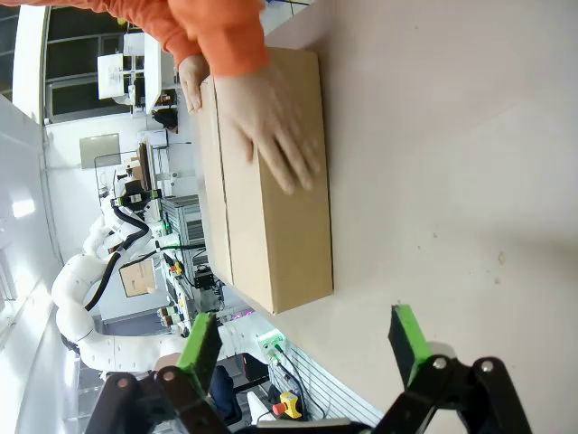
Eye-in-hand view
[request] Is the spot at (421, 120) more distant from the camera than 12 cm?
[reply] yes
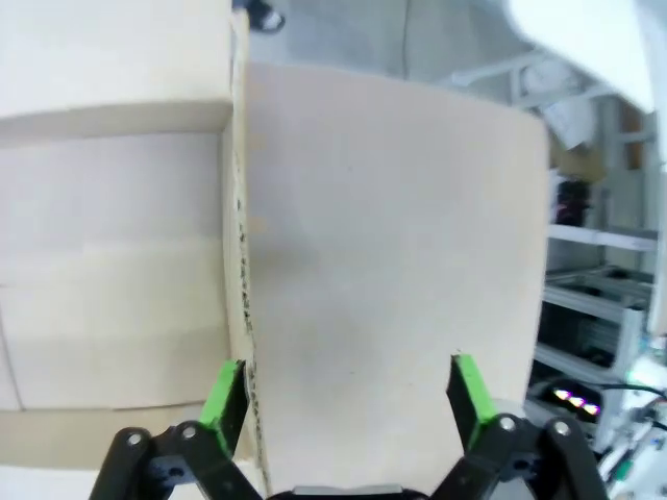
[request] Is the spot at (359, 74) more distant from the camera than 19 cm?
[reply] yes
